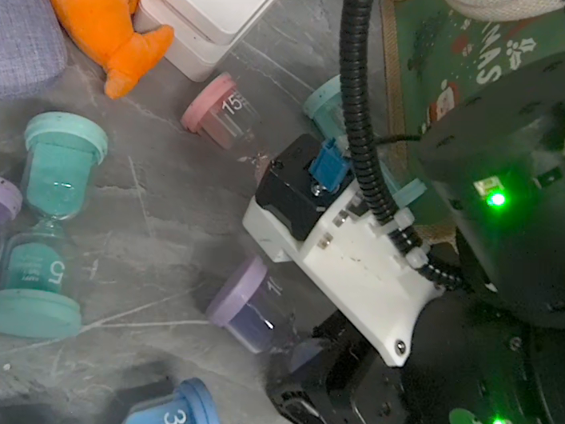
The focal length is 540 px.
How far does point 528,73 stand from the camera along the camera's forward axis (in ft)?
0.52

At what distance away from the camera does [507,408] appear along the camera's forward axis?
19.4 centimetres

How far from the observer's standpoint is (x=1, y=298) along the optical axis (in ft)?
0.77

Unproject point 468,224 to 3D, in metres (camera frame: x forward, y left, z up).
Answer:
(0.167, -0.056, -0.003)

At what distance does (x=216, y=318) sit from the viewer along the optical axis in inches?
11.96

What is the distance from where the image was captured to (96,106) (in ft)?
1.07

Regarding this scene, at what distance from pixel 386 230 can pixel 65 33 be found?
242mm

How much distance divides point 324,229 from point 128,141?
0.17 m

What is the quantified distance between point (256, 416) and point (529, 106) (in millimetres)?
225

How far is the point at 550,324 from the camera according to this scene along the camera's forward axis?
170 mm

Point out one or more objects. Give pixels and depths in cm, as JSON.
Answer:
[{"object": "pink hourglass", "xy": [220, 106], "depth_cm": 34.2}]

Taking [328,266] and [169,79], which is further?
[169,79]

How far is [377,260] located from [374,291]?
0.038 feet

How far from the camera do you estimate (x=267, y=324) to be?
0.31 metres

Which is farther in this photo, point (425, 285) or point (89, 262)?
point (89, 262)

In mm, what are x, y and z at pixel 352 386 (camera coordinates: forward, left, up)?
(219, -27, -62)

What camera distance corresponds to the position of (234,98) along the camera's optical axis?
0.34m
